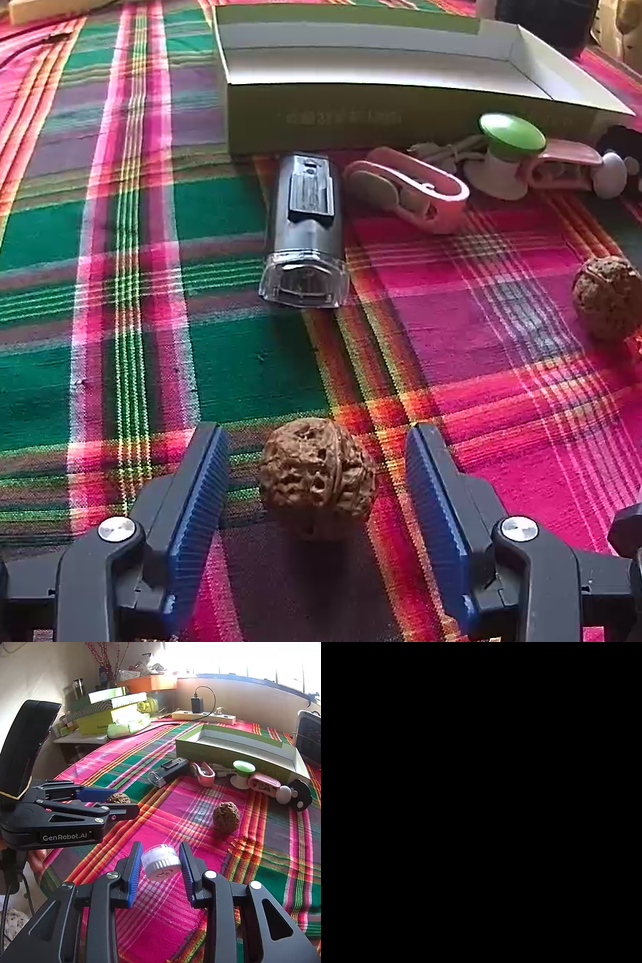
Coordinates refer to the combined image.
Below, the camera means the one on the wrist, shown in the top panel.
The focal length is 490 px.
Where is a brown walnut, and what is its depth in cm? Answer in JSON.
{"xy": [316, 479], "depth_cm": 10.1}
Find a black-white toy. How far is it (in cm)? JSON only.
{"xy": [633, 163], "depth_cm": 22.0}
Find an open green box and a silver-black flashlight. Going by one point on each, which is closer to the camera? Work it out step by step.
Open green box: pixel (393, 85), depth ≈ 19.9 cm
Silver-black flashlight: pixel (303, 232), depth ≈ 15.4 cm
Comparison: 15.4 < 19.9
Closer to the camera: silver-black flashlight
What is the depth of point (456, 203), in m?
0.181
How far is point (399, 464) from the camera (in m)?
0.129
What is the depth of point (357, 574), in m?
0.109
